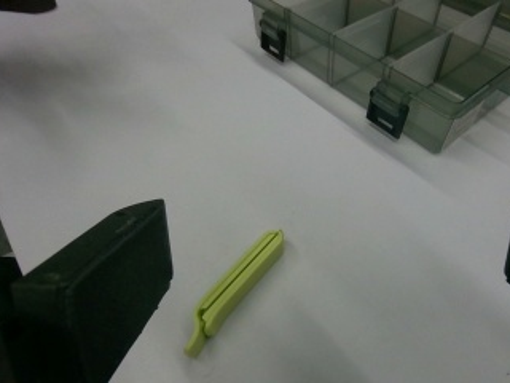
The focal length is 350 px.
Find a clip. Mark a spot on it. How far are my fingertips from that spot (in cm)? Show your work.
Where the fingertips would meet: at (336, 211), depth ≈ 11.2 cm
Clip: at (235, 291), depth ≈ 15.3 cm
Ahead = object depth - fingertip depth = 15.3 - 11.2 = 4.1 cm
Right of the fingertips ≈ -4.1 cm
Down from the fingertips ≈ 3.8 cm
Total distance = √(ahead² + right² + down²) = √(4.1² + (-4.1)² + 3.8²) = 6.9 cm
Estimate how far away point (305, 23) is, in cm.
23.9
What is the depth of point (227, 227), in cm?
18.6
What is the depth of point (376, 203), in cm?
19.5
